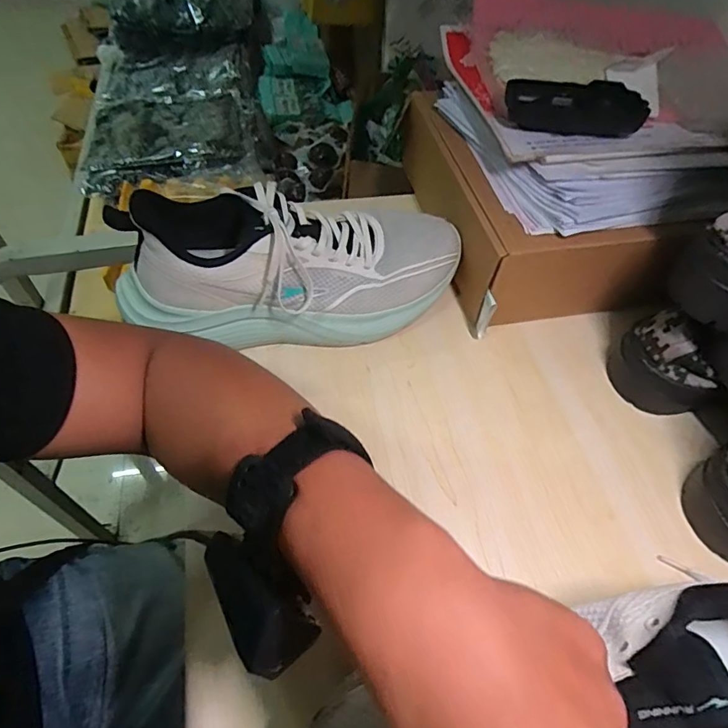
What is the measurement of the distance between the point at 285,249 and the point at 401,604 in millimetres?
256

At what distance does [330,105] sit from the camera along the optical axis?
129.6 cm

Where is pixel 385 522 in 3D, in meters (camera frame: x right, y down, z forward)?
(0.009, 0.063, 0.194)

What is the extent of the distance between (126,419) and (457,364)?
10.20 inches

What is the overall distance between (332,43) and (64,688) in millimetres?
1322

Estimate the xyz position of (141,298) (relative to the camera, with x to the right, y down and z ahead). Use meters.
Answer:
(-0.168, -0.050, 0.362)

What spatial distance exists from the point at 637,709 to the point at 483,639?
0.11 m

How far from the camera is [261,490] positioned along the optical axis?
21.6 cm

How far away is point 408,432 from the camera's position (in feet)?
1.23

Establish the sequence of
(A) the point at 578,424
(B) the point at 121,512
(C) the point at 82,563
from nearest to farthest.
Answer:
(A) the point at 578,424
(C) the point at 82,563
(B) the point at 121,512

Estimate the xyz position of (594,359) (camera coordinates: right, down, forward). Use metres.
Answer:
(0.198, -0.004, 0.425)

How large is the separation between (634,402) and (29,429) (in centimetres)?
41.7

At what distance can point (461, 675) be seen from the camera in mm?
165

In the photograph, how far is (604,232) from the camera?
38.4cm

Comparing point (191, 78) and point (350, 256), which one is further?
point (191, 78)

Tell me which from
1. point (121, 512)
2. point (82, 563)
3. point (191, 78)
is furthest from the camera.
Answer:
point (191, 78)

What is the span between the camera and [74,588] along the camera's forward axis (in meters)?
0.46

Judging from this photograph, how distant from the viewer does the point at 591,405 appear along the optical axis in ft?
1.30

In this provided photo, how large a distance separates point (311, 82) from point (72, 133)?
90.9 cm

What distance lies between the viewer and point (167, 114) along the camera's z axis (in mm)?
1070

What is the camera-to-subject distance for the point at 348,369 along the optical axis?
39.9cm

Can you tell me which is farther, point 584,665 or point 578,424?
point 578,424

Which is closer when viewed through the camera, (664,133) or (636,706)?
(636,706)
